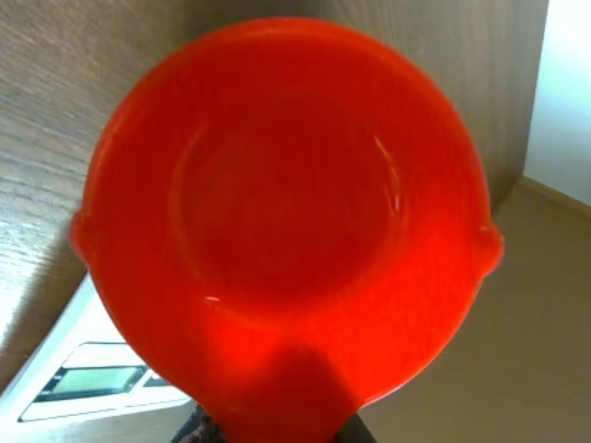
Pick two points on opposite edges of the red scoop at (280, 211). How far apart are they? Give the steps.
True span ≈ 6.9 cm
Edge pixels: (178, 53), (395, 387)
Span in the image = √((395 − 178)² + (387 − 53)²) = 398 px
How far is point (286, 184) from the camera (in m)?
0.090
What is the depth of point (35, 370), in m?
0.212
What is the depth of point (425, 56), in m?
0.359
